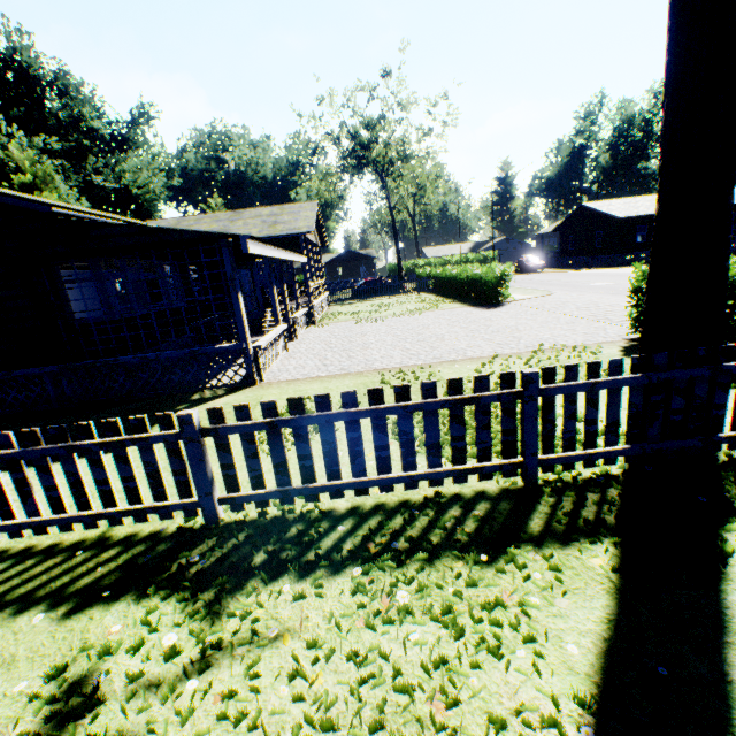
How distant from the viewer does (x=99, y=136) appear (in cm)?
4266

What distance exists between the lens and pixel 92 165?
42.0 m

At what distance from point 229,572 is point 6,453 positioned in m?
2.66

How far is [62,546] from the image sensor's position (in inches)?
155

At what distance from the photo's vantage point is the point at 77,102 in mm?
39875

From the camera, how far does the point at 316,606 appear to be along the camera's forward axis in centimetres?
286

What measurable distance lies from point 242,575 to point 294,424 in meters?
1.40

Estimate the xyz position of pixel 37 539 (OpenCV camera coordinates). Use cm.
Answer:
(-368, 191, 410)

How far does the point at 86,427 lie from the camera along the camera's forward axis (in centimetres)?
376

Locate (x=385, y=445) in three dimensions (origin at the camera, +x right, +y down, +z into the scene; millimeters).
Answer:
(191, 830, 3936)

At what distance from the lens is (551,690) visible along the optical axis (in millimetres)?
2092

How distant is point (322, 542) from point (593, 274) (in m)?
33.4

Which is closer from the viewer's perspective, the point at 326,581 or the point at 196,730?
the point at 196,730

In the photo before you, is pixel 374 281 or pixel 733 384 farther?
pixel 374 281

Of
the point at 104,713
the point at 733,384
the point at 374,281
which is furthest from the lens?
the point at 374,281

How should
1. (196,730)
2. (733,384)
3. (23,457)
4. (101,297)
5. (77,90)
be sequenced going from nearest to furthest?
(196,730) → (23,457) → (733,384) → (101,297) → (77,90)

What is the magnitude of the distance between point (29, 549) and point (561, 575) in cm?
528

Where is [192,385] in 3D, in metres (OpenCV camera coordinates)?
(-4.71, 0.48, 9.88)

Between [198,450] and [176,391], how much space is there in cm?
635

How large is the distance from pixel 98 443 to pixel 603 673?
457cm

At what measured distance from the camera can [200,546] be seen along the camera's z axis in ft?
12.1

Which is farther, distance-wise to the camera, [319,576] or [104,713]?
[319,576]

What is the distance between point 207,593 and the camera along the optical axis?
3.10m
